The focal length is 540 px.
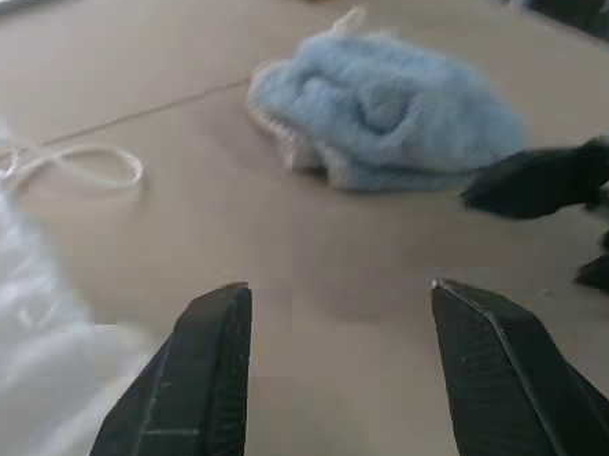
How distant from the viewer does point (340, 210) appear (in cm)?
25.7

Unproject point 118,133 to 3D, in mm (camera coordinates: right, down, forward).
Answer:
(-91, -46, 268)

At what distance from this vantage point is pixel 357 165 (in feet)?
0.887

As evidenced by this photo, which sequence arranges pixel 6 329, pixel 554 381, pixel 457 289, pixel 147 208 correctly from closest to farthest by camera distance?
1. pixel 554 381
2. pixel 457 289
3. pixel 6 329
4. pixel 147 208

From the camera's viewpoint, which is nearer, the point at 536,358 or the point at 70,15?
the point at 536,358

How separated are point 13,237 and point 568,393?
0.192m

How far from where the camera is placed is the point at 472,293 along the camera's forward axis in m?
0.090

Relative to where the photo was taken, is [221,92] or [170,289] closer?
[170,289]

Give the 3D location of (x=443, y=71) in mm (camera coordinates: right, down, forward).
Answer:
(76, -86, 307)

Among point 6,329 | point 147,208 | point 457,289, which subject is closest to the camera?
point 457,289

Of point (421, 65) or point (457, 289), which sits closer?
point (457, 289)

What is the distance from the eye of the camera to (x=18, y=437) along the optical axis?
0.134 m

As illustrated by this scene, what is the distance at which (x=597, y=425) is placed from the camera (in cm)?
6.1

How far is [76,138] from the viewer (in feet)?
0.839

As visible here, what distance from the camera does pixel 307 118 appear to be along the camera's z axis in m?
0.277

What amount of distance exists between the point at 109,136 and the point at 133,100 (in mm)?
38

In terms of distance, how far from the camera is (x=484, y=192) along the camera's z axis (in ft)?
0.752

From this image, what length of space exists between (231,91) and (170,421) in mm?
281

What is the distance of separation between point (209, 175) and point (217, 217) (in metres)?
0.030

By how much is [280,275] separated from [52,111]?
0.148 meters

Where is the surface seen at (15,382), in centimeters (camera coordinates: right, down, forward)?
(-8.1, 4.4, 14.7)

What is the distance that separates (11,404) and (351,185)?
17.9 cm

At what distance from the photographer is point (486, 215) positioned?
0.907 ft
